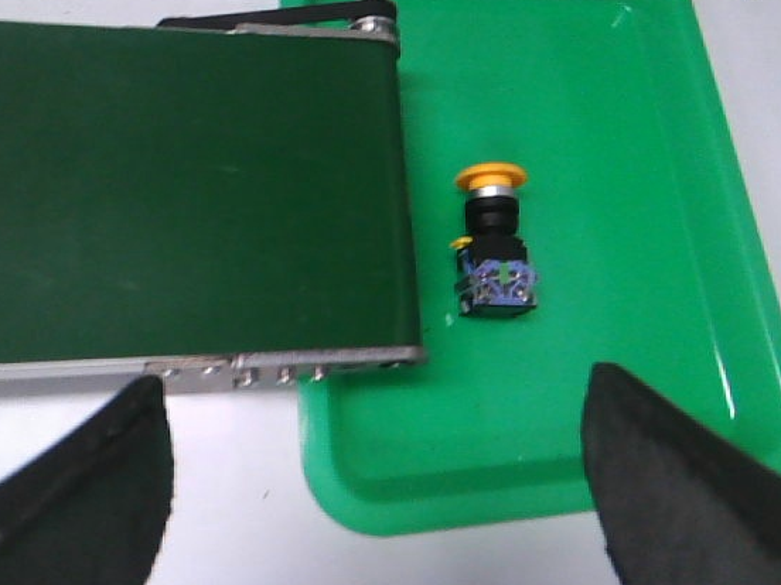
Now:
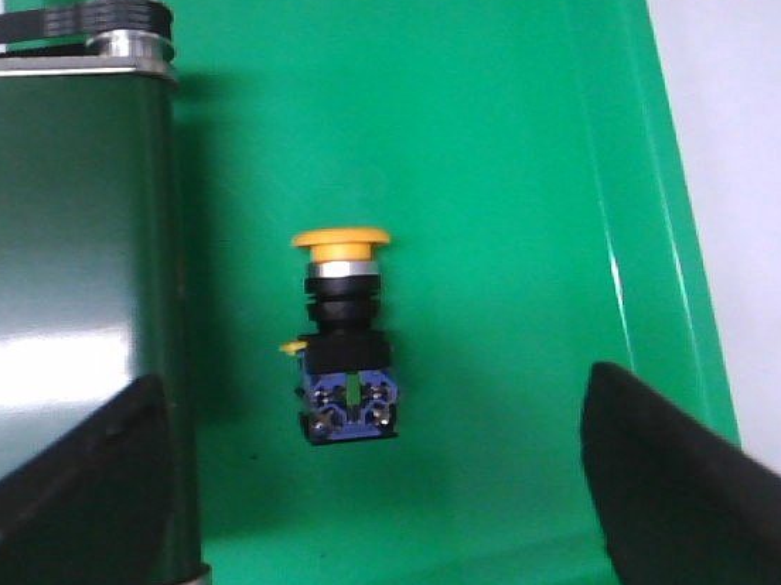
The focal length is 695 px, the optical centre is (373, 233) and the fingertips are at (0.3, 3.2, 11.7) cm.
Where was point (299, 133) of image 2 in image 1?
[461, 113]
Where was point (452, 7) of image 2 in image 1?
[560, 40]
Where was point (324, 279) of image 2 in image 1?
[481, 198]
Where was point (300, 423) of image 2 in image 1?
[463, 303]
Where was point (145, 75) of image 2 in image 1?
[384, 42]
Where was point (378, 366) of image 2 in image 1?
[521, 257]
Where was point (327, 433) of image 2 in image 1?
[486, 301]
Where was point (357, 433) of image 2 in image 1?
[507, 302]
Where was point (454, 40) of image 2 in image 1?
[564, 61]
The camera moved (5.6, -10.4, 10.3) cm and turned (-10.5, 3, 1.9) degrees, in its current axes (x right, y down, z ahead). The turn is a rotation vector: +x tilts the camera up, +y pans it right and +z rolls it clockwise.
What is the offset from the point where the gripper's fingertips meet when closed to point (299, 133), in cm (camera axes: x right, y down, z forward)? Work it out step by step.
In image 1: (461, 113)
Lens distortion: small
With the camera's turn undone = (461, 113) rotated by (10.5, -3, -1.9) degrees = (421, -25)
Parallax in y = -25 − 133 = -158 px
Pixels from centre = -25 − 233 = -258 px
Depth = (focal length × move down − pixels from centre × move ahead) ÷ parallax = (695 × (-10.4) − (-258) × 10.3) ÷ (-158) = (-7228 − (-2657.4)) ÷ (-158) = -4570.6 ÷ (-158) = 28.9 cm
Right of the camera = (x − centre x) × depth ÷ focal length = (299 − 373) × 28.9 ÷ 695 = -3.1 cm
Down from the camera = (y − centre y) × depth ÷ focal length = (133 − 233) × 28.9 ÷ 695 = -4.2 cm
Offset = (right, down, depth) − fingertips = (-3.1, -4.2, 28.9) − (0.3, 3.2, 11.7) = (-3.4, -7.4, 17.2) cm
Between the fingers? no
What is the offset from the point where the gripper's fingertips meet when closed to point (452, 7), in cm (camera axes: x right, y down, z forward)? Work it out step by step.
In image 1: (560, 40)
Lens distortion: small
With the camera's turn undone = (560, 40) rotated by (10.5, -3, -1.9) degrees = (524, -109)
Parallax in y = -109 − 7 = -116 px
Pixels from centre = -109 − 233 = -342 px
Depth = (focal length × move down − pixels from centre × move ahead) ÷ parallax = (695 × (-10.4) − (-342) × 10.3) ÷ (-116) = (-7228 − (-3522.6)) ÷ (-116) = -3705.4 ÷ (-116) = 31.9 cm
Right of the camera = (x − centre x) × depth ÷ focal length = (452 − 373) × 31.9 ÷ 695 = 3.6 cm
Down from the camera = (y − centre y) × depth ÷ focal length = (7 − 233) × 31.9 ÷ 695 = -10.4 cm
Offset = (right, down, depth) − fingertips = (3.6, -10.4, 31.9) − (0.3, 3.2, 11.7) = (3.3, -13.6, 20.2) cm
Between the fingers? no
